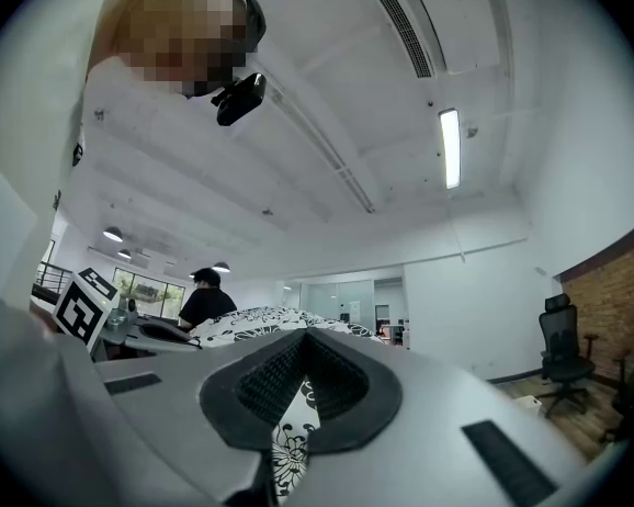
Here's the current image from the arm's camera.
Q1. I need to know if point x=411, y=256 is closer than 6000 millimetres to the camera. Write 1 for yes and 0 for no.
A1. 1

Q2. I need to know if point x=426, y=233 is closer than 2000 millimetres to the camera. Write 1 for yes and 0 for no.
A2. 0

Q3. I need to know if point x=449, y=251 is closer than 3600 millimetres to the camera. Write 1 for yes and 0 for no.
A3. 1

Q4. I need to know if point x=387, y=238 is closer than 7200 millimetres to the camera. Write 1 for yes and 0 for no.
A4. 1

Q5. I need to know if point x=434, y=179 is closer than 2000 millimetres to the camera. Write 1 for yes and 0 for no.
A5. 0

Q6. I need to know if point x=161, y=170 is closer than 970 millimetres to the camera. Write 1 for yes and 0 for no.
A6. 0

